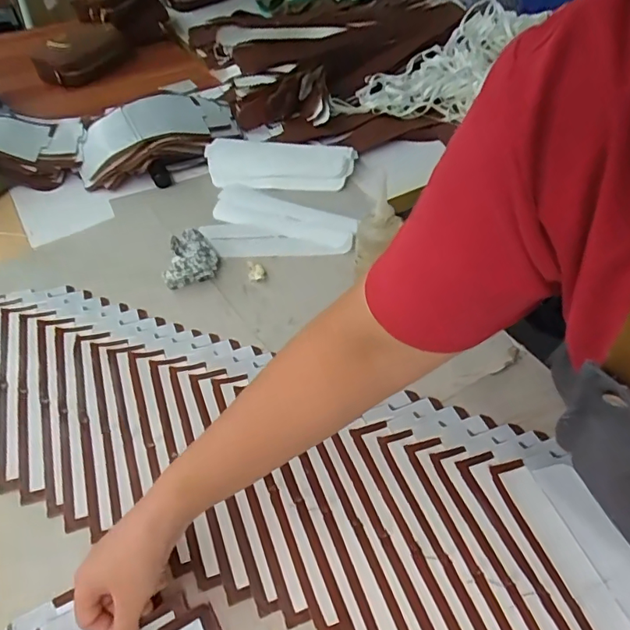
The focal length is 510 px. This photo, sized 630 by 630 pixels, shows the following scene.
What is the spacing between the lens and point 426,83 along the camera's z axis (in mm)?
924

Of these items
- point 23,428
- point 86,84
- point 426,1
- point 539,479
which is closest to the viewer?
point 539,479

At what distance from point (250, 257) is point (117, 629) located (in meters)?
0.45

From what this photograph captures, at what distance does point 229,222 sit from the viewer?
0.76 metres

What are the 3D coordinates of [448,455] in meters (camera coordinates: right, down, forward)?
(0.129, 0.136, 0.492)

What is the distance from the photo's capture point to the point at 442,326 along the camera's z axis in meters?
0.32

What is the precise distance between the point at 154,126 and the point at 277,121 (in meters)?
0.22

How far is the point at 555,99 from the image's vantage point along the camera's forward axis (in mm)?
196

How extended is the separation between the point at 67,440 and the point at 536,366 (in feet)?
1.64

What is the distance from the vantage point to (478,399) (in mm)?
543

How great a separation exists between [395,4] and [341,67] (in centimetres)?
30.4

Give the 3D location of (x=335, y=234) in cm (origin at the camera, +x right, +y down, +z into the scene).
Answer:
(3.0, -11.6, 73.2)

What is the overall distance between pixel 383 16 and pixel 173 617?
112.5 cm

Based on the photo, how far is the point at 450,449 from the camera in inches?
19.70

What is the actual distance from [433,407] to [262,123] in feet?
2.06

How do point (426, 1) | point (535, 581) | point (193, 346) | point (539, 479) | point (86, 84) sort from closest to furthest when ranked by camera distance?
point (535, 581), point (539, 479), point (193, 346), point (86, 84), point (426, 1)

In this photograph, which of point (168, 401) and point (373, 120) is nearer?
point (168, 401)

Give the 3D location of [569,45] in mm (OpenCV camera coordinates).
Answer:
(95, -100, 190)

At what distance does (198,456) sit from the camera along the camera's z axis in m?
0.37

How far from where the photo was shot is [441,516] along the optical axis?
454mm

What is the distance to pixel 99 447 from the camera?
51.1cm

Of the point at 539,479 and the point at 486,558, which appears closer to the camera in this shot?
the point at 486,558

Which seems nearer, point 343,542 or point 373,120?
point 343,542
